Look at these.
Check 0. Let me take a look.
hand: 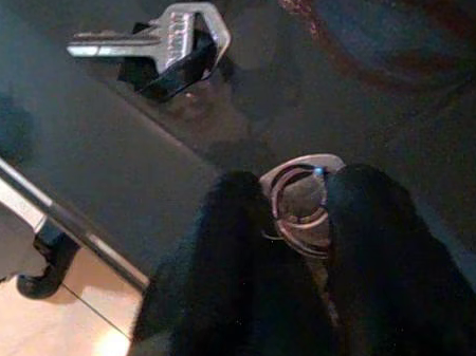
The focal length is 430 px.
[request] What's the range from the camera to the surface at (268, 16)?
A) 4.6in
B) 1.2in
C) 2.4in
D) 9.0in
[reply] A) 4.6in
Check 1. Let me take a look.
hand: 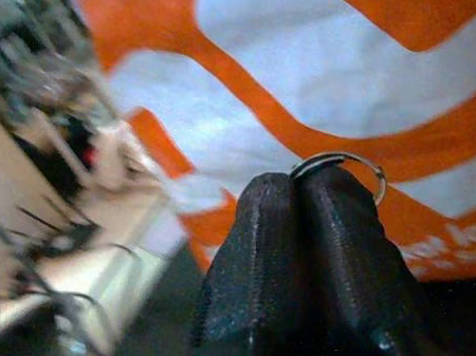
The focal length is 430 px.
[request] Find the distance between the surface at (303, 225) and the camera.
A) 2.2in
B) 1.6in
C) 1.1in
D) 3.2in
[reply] D) 3.2in
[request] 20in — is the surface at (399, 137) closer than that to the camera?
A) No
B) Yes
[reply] B) Yes
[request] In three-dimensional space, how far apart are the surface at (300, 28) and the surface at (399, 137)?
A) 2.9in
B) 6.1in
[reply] A) 2.9in
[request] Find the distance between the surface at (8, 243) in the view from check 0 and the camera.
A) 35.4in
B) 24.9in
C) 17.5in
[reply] C) 17.5in
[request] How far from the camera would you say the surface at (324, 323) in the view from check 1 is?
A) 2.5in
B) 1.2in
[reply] A) 2.5in
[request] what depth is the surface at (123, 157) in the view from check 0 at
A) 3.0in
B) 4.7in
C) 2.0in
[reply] B) 4.7in
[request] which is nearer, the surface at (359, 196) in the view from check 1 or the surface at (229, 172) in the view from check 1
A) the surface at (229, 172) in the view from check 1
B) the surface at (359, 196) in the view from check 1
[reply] B) the surface at (359, 196) in the view from check 1
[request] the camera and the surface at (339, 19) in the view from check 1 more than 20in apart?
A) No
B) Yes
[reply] A) No
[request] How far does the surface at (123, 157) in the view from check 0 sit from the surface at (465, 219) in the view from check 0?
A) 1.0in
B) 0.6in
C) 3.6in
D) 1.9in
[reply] C) 3.6in
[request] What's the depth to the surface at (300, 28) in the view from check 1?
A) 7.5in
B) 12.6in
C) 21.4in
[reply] A) 7.5in
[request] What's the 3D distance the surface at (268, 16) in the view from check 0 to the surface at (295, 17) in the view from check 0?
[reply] 0.3in
